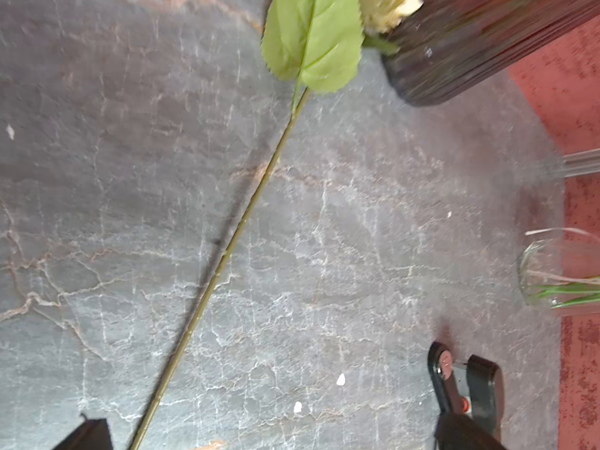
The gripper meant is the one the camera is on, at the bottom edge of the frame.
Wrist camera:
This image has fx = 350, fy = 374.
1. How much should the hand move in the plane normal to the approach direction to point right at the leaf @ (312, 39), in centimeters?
3 cm to the right / 9 cm up.
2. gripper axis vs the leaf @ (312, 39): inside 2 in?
No.
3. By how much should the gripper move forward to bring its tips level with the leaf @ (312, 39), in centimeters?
21 cm.
